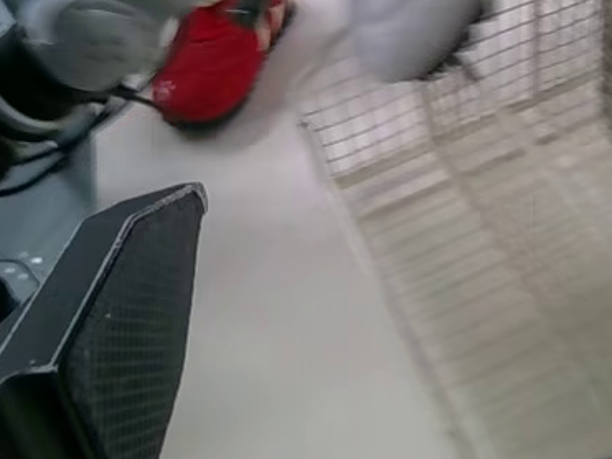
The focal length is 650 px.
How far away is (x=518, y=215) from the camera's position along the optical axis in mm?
357

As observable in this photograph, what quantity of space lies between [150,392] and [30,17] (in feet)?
1.006

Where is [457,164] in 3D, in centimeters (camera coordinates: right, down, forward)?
(9.4, -4.1, 39.0)

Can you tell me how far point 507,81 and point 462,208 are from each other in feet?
0.359

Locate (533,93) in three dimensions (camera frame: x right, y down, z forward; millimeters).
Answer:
(151, -90, 407)

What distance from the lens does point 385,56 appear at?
18.8cm

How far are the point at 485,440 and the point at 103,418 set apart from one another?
0.842ft

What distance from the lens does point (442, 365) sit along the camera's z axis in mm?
318

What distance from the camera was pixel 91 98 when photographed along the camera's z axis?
0.371 meters

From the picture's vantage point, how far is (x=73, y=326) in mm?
67

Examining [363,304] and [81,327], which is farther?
[363,304]

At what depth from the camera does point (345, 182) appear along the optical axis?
15.84 inches

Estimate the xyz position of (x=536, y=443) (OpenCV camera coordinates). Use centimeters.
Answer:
(10.4, 9.6, 28.6)

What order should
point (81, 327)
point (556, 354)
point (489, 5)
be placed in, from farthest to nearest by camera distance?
point (556, 354)
point (489, 5)
point (81, 327)

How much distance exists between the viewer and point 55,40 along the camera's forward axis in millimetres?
331

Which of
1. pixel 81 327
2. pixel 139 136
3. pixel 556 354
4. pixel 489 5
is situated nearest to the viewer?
pixel 81 327

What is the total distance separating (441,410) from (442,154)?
162mm

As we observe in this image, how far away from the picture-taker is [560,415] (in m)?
0.291

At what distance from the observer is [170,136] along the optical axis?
1.526 feet

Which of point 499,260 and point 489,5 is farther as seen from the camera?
point 499,260

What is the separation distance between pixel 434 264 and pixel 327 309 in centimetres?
6.3

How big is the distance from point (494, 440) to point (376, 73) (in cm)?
18.4

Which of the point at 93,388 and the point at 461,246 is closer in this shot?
the point at 93,388
